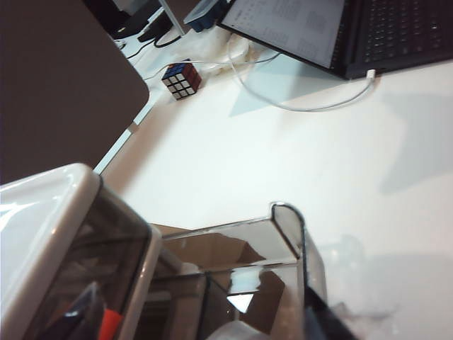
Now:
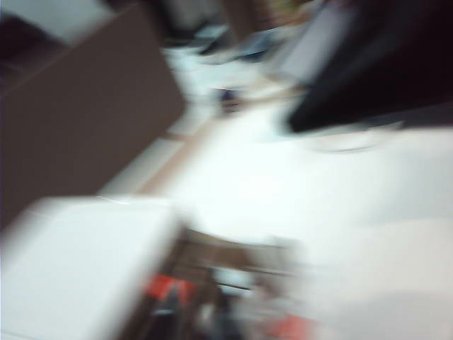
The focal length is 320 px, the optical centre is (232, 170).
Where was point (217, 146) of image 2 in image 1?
[180, 130]
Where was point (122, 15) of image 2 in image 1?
out of view
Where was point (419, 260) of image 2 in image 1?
out of view
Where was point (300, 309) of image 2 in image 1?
hidden
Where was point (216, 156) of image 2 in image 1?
[179, 142]
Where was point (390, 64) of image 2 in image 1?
out of view
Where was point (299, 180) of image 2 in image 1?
[281, 151]
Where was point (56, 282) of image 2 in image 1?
out of view
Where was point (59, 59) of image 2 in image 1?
out of view
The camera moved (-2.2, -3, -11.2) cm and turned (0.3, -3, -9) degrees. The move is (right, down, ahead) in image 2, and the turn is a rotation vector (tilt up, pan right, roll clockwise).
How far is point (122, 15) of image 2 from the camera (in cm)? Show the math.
Match in image 1: out of view, so can't triangulate
Estimated depth ≈ 68.7 cm
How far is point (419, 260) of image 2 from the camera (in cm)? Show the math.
Match in image 1: out of view, so can't triangulate
Estimated depth ≈ 40.0 cm
